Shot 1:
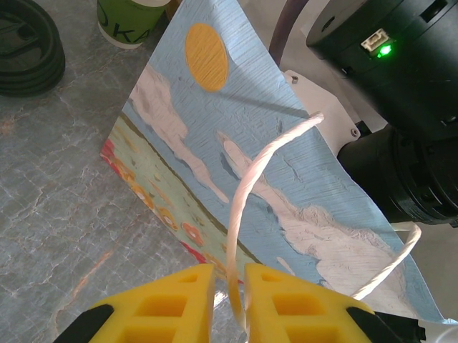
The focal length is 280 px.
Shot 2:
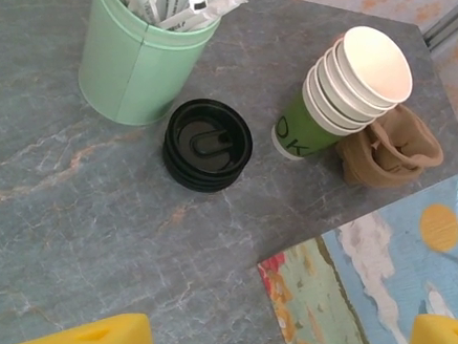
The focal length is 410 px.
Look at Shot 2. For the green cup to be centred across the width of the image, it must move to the right.
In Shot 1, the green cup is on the left.
